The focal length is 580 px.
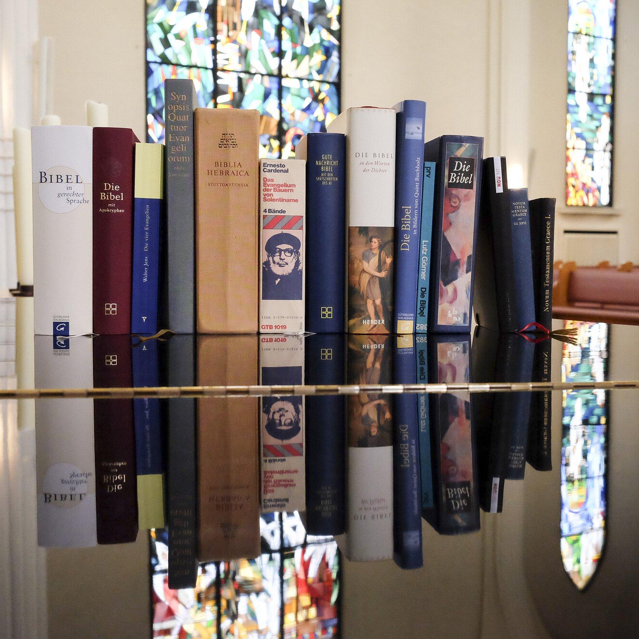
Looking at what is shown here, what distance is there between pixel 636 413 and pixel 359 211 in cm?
46

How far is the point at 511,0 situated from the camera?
455 centimetres

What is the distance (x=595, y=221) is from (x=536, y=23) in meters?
1.73

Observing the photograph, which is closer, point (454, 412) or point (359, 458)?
point (359, 458)

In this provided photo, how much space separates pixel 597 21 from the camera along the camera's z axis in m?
5.12

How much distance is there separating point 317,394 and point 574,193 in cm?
537

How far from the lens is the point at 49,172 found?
0.67 meters

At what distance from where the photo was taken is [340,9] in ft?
13.7

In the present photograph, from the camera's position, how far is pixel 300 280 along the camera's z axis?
72 cm

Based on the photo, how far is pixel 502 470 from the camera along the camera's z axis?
233 mm

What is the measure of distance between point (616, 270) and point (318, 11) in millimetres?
2755

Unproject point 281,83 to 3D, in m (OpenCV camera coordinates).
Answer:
(-0.27, -1.67, 4.10)

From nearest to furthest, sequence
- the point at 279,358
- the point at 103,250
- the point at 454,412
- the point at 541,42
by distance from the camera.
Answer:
the point at 454,412 → the point at 279,358 → the point at 103,250 → the point at 541,42

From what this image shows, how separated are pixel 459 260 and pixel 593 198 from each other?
5052 millimetres

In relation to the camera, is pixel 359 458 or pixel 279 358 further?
pixel 279 358

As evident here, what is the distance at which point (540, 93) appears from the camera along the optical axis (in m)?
4.81

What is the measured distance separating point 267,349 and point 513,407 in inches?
10.9

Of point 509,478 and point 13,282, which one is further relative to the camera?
point 13,282

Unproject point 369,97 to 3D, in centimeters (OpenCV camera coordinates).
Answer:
(37, -162, 422)

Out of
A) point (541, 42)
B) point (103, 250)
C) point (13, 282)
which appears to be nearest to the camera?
point (103, 250)

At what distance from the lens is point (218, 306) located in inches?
27.7

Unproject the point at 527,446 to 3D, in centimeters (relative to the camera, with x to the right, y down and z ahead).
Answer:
(9, 6, 26)

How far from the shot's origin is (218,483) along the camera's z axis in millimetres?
215
